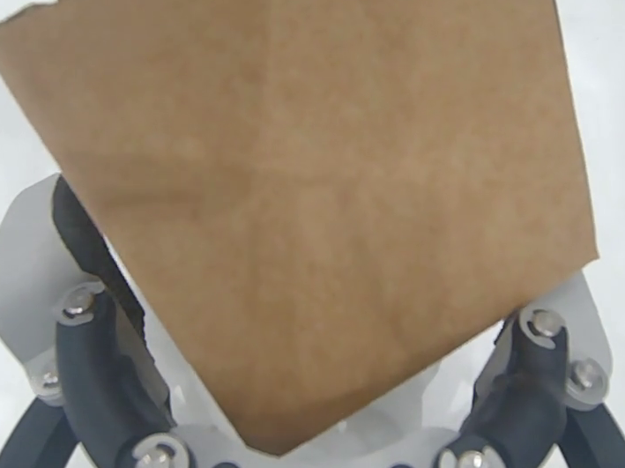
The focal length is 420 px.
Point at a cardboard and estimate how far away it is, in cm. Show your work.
Position in the image: (317, 130)
Edge pixels: (115, 246), (565, 69)
Span in pixels = sqrt((565 - 115)^2 + (246 - 69)^2) = 484 px
Real span: about 8.6 cm
Depth = focal length * real span / span in pixels = 420 * 8.6 / 484 = 7.5 cm
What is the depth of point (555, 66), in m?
0.08
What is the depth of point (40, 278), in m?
0.08
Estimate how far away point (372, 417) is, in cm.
13.3
